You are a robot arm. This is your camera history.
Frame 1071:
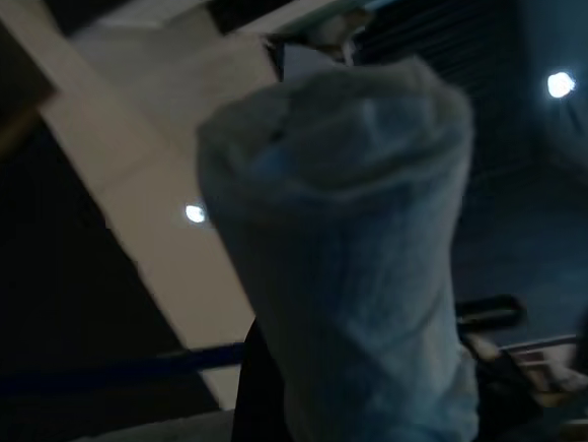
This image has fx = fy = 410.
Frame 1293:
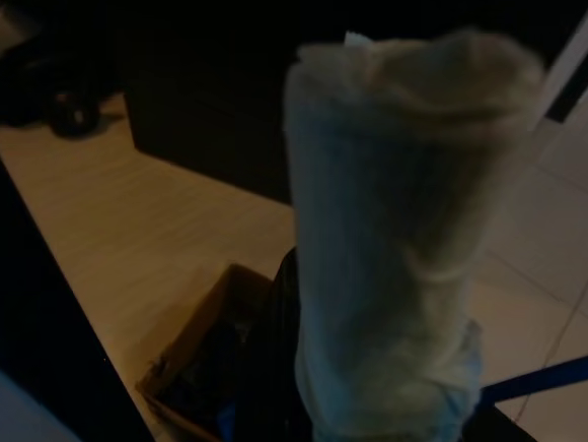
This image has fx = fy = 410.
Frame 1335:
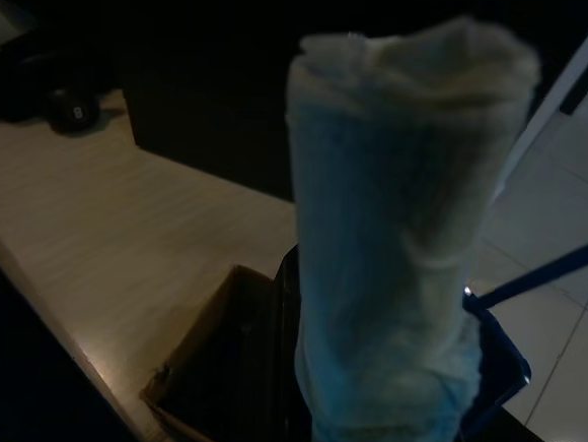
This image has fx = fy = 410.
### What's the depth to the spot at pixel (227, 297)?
83.9 centimetres

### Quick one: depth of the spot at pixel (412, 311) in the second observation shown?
8.0 centimetres

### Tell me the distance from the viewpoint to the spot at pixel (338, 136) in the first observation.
6.0 centimetres

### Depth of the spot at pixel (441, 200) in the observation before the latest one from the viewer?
10.1 centimetres

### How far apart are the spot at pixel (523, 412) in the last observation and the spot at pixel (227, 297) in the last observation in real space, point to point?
66.0 centimetres

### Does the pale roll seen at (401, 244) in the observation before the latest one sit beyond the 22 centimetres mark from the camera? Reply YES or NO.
NO

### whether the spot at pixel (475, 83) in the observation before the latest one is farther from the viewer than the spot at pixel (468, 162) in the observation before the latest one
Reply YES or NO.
NO

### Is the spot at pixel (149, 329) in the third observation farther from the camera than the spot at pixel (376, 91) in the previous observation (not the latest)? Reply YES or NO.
YES

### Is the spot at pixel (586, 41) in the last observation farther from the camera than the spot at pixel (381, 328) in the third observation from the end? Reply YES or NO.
YES

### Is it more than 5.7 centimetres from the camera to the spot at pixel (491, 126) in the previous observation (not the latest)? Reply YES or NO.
YES

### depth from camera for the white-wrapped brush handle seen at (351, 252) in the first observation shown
6.0 centimetres

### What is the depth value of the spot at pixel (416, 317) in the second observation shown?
8.0 centimetres

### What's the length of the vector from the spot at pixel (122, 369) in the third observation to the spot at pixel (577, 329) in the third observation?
103.1 centimetres

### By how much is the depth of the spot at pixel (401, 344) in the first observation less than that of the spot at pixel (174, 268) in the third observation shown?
90.1 centimetres

